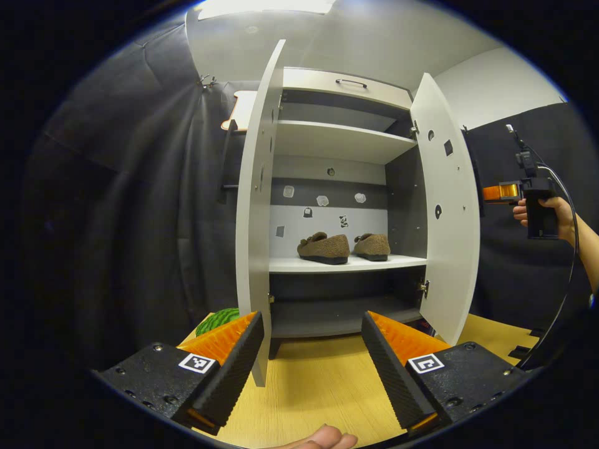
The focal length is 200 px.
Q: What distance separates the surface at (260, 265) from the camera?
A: Somewhere near 29.6 centimeters.
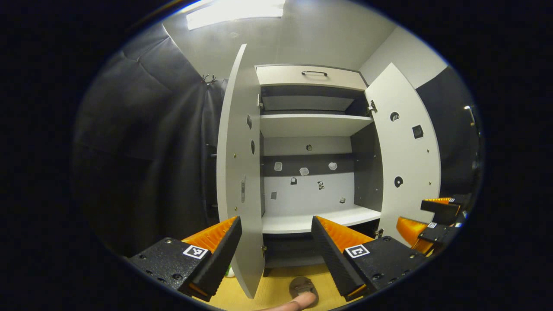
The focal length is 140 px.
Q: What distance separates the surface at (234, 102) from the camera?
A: Somewhere near 21.2 centimeters.
